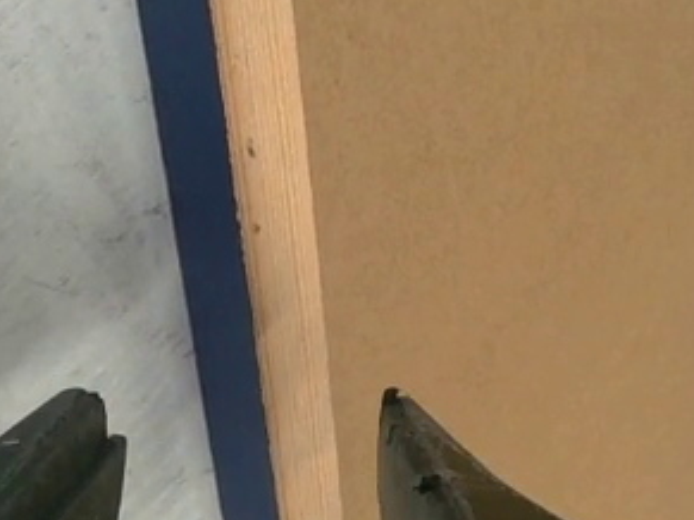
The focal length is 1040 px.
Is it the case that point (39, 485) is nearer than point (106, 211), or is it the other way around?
point (39, 485)

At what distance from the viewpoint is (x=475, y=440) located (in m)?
0.236

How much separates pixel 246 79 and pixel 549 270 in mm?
108

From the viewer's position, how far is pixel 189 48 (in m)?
0.154

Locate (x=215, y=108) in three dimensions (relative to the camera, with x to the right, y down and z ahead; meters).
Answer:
(-0.020, -0.023, 0.156)

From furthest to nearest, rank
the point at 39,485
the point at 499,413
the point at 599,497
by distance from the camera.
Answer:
the point at 599,497 → the point at 499,413 → the point at 39,485

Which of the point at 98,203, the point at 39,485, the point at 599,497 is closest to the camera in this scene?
the point at 39,485

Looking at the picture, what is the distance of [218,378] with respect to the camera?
0.181m

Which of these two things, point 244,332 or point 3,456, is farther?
point 244,332

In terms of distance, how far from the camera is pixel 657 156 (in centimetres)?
25.7

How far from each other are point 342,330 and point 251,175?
45mm

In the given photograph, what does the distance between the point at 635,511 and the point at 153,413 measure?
0.183 meters

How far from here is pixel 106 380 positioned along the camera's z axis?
17.0 cm

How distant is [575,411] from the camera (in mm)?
265

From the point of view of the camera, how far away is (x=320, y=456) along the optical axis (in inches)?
7.37

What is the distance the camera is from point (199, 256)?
0.171 meters

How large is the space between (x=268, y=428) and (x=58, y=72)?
0.071 meters

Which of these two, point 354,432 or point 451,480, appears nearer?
point 451,480

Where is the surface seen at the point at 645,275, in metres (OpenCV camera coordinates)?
(0.076, 0.004, 0.270)

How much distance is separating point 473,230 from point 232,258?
6.4 centimetres

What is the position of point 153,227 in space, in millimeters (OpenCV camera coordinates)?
(-32, -5, 169)

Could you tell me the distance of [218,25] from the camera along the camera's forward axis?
0.490ft

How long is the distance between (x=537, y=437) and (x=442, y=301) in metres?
0.062
